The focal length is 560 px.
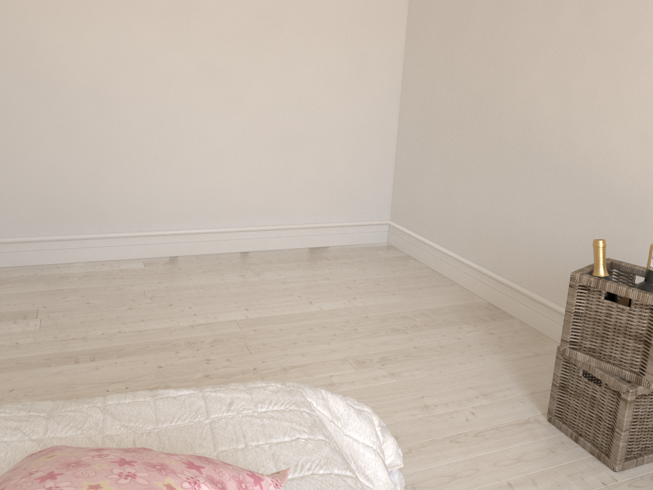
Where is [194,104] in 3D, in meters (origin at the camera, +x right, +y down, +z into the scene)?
(-0.75, -0.79, 3.12)

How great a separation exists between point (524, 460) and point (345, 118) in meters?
2.32

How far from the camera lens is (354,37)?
3.37 m

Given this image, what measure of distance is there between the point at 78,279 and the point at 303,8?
6.38 ft

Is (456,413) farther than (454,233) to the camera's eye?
No

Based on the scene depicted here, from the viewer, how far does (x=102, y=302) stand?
2.63 meters

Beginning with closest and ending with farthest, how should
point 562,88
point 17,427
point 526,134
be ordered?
point 17,427 → point 562,88 → point 526,134

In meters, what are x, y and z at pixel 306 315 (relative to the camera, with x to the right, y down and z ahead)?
(-0.09, 0.32, 2.65)

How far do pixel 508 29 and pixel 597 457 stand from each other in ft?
6.23

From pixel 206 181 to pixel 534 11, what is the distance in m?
1.97

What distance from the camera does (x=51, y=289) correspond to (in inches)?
108

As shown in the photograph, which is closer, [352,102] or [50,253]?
[50,253]

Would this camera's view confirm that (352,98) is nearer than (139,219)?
No

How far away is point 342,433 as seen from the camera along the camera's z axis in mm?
1139

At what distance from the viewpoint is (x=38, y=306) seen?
2.55m

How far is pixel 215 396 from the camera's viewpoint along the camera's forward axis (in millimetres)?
1017

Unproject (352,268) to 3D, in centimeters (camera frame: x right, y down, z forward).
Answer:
(15, 14, 331)

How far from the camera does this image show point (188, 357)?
2199mm

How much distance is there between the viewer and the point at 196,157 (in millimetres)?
3216

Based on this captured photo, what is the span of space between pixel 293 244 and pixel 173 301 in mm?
1077

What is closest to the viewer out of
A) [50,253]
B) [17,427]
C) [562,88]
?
[17,427]

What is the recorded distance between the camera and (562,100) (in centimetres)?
239

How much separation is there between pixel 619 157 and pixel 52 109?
267 cm
